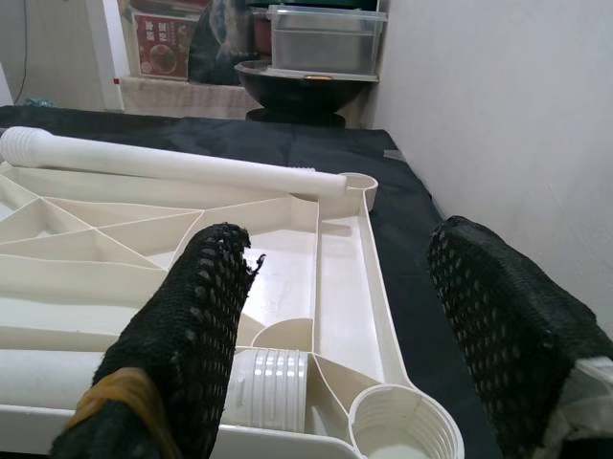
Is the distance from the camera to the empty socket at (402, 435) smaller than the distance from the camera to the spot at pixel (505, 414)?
No.
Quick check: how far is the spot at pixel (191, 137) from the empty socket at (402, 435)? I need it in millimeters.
600 mm or so.
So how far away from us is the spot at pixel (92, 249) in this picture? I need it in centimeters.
It's about 31.9 cm away.
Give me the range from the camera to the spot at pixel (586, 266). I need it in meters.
The camera is 0.248 m from the spot at pixel (586, 266).
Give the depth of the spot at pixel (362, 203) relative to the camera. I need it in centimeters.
It's about 40.5 cm away.
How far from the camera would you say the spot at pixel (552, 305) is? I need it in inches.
It's 2.4 in away.
